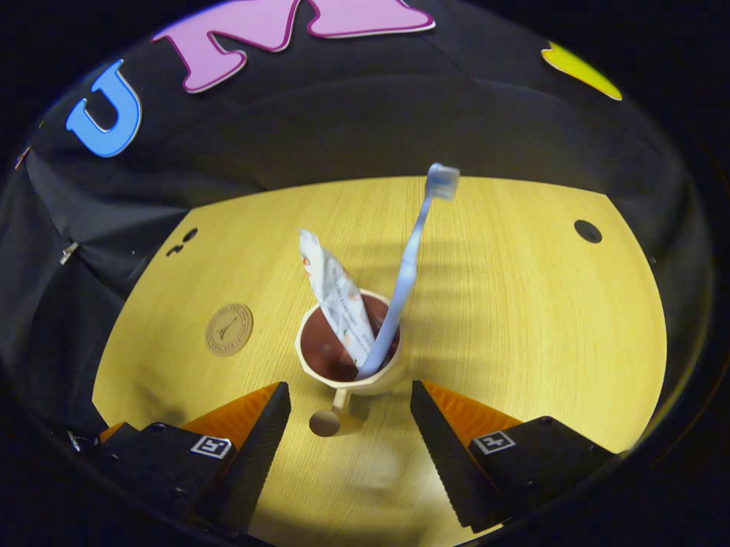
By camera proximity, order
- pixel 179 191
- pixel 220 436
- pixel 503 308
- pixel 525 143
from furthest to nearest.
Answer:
pixel 179 191, pixel 525 143, pixel 503 308, pixel 220 436

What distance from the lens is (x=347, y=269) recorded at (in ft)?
1.070

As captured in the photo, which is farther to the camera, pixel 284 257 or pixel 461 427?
pixel 284 257

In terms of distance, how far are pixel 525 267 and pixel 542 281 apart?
3.1cm

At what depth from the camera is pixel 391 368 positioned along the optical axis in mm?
139

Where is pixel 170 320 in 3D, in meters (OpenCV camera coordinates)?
(-0.364, 0.099, 0.344)

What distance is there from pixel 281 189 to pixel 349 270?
0.330 meters

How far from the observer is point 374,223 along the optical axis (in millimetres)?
374

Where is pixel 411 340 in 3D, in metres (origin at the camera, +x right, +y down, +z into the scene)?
(0.049, 0.079, 0.243)

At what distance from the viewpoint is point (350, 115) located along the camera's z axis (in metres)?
0.292

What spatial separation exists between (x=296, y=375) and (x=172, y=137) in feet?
1.725

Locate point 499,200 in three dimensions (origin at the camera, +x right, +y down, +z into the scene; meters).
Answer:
(0.229, -0.138, 0.349)

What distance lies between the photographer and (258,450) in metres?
0.066

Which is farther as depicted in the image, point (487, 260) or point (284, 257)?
point (284, 257)

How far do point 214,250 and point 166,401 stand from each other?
0.356 meters

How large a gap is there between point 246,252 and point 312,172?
0.216 metres

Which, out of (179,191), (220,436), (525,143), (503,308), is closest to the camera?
(220,436)

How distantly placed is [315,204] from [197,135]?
294 mm

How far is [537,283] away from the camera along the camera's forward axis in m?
0.243

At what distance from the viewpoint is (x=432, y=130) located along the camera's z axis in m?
0.302

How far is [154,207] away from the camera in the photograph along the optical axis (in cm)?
52.9

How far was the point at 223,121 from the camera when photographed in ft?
0.925
